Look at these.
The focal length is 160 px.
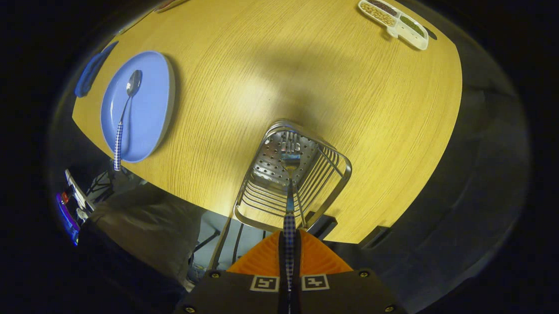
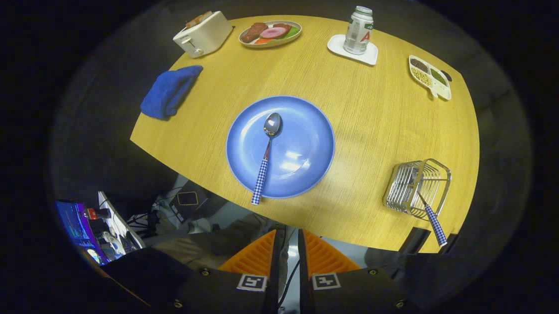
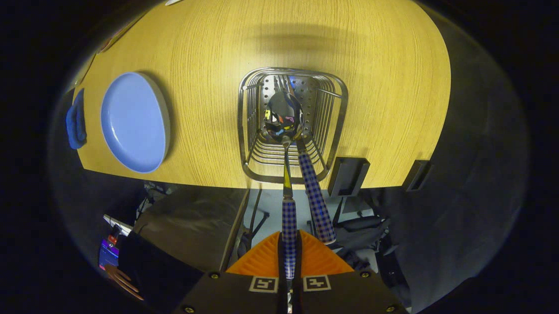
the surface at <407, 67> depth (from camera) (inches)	6.0
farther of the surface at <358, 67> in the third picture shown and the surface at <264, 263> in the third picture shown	surface at <358, 67> in the third picture shown
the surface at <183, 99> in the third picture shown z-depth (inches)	8.1
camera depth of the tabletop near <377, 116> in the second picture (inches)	11.5
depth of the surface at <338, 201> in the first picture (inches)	10.0
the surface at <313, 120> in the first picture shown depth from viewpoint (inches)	8.3
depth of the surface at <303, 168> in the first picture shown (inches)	9.0
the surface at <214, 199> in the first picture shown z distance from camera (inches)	10.1
